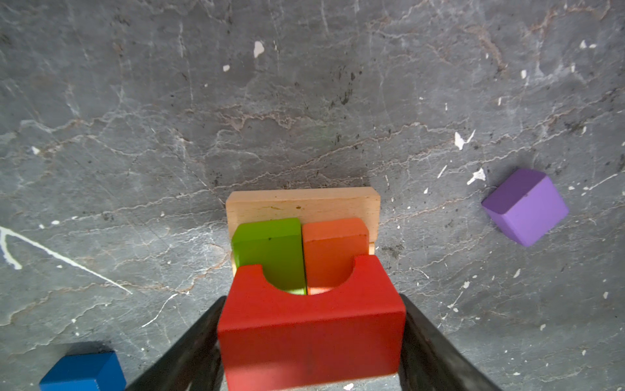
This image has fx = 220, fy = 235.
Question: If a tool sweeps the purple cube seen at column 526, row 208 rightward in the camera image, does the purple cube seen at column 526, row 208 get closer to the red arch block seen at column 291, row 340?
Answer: no

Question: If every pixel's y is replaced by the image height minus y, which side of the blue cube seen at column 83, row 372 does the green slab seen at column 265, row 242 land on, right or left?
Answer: right

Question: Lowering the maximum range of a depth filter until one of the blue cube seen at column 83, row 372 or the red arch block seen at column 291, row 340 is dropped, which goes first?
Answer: the blue cube

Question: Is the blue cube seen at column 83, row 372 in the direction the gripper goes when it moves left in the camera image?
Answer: yes

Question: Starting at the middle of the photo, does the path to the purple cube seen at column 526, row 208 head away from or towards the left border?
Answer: away from

